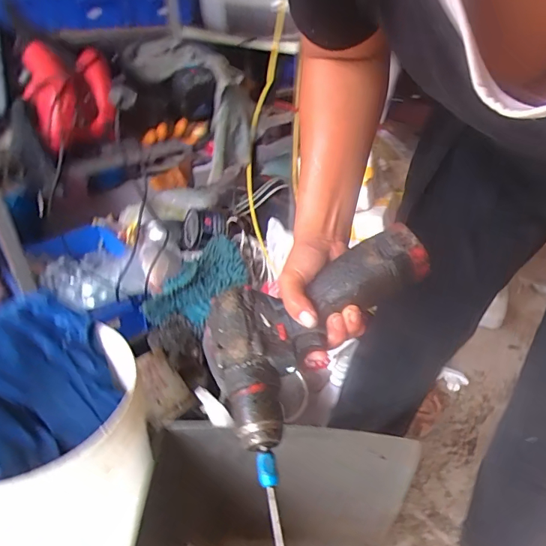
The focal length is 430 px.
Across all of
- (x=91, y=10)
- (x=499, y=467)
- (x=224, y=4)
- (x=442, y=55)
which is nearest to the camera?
(x=442, y=55)

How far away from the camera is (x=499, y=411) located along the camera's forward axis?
1026 mm

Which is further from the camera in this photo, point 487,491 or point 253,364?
point 487,491

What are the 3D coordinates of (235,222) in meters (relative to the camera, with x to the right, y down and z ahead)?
(-0.107, -0.142, 1.199)

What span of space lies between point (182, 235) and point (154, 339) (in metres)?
0.383

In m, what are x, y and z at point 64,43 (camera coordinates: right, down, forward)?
(-0.333, -0.367, 0.681)

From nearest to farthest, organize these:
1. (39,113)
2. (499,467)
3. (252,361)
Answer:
(252,361) < (499,467) < (39,113)

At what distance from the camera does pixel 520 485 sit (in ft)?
1.720

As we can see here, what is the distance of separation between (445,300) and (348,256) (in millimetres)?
242

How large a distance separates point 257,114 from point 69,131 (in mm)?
403

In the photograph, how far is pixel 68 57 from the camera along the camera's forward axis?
0.679 meters

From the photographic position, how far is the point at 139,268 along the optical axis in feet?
3.288

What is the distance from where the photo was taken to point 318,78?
0.394m

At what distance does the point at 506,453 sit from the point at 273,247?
69.1 cm

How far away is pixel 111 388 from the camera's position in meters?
0.744

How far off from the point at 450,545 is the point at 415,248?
706mm

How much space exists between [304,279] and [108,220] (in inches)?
42.69

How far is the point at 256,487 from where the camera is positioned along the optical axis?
2.146ft

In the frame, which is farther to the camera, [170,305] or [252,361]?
[170,305]

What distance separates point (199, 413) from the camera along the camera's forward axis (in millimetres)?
928

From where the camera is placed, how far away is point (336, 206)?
411 mm

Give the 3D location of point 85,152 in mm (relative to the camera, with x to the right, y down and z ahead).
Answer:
(-326, -210, 743)

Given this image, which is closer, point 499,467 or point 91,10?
point 499,467
